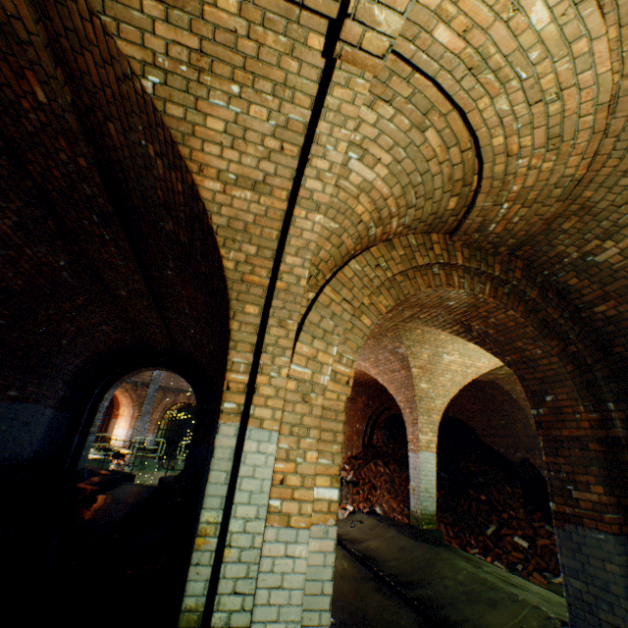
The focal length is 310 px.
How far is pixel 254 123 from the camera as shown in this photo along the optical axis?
257 centimetres

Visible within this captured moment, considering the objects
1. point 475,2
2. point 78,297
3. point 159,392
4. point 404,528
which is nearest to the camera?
point 475,2

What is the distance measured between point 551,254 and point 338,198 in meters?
2.93

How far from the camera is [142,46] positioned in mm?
2240

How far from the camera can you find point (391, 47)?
2.02 meters

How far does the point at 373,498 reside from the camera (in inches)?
424

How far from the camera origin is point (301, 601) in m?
2.28

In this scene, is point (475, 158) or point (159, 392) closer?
point (475, 158)

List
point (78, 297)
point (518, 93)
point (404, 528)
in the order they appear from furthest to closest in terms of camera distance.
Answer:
point (404, 528) → point (78, 297) → point (518, 93)

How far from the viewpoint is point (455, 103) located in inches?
95.4

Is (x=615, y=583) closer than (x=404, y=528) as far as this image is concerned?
Yes

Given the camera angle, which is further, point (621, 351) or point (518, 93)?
point (621, 351)

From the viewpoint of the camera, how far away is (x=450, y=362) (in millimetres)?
7863

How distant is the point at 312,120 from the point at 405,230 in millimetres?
1682

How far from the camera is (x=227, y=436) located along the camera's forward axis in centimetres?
272

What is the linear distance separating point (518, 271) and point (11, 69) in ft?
18.4

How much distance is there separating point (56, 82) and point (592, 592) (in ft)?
23.9

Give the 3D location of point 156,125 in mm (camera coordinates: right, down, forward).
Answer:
(-1328, -1593, 2648)

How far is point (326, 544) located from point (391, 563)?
5.17m

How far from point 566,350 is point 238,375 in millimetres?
4196

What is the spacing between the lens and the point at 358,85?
7.34 feet

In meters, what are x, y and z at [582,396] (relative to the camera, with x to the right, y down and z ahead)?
(3.38, 1.04, 3.95)

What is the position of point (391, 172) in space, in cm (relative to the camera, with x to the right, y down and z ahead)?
(72, -133, 295)
